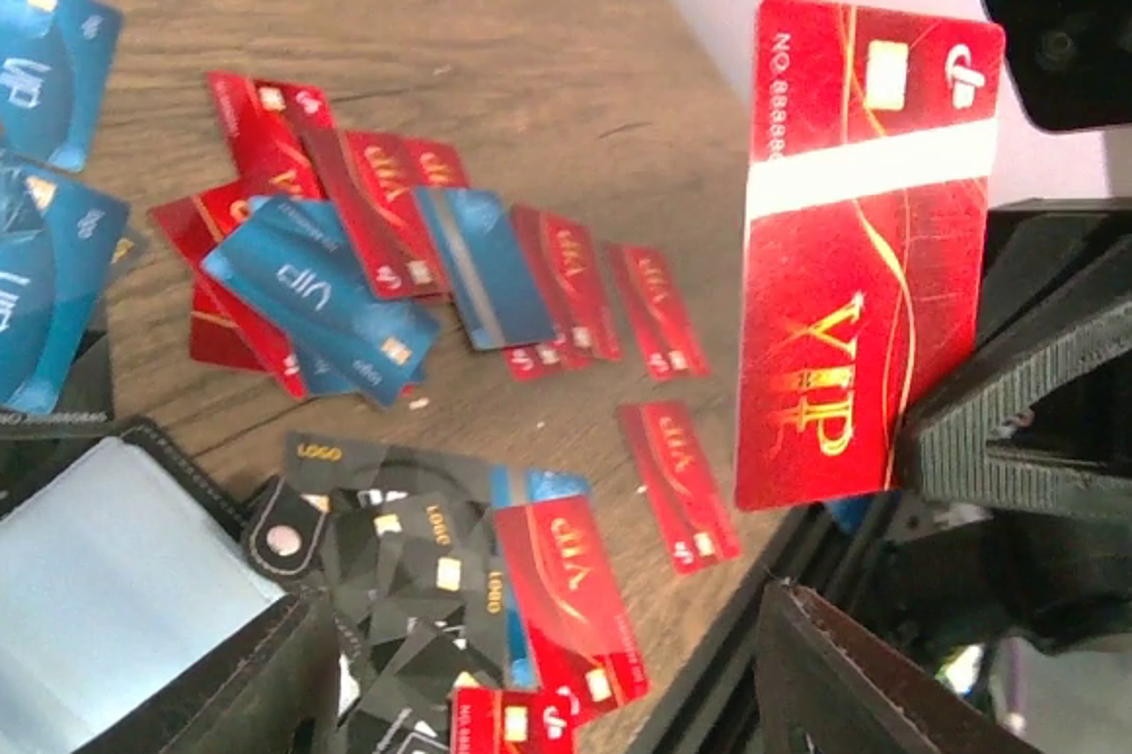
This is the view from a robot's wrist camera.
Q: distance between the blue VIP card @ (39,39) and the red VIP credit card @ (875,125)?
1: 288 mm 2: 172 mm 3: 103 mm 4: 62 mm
1
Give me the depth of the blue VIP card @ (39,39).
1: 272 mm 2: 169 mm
1
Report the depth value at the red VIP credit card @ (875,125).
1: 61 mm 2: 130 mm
2
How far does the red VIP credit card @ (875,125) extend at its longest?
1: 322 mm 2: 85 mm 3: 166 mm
2
